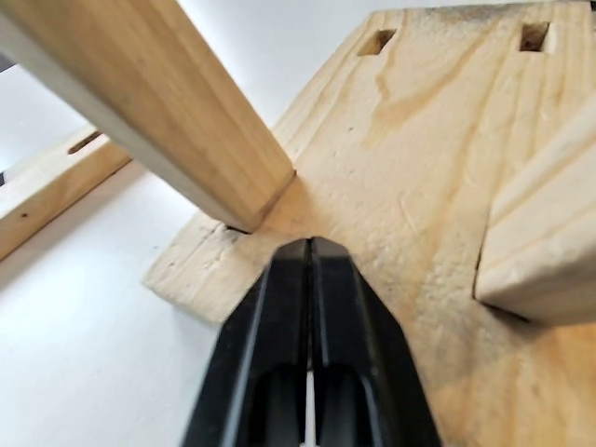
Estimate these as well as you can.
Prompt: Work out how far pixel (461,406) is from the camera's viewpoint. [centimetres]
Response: 7.0 centimetres.

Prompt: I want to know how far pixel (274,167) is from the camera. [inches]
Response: 4.6 inches.

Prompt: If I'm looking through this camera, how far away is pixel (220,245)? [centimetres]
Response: 11.3 centimetres.

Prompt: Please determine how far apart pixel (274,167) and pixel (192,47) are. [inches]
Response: 1.9 inches.

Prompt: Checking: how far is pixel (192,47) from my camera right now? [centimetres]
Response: 8.5 centimetres.

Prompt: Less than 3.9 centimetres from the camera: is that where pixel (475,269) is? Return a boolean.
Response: False

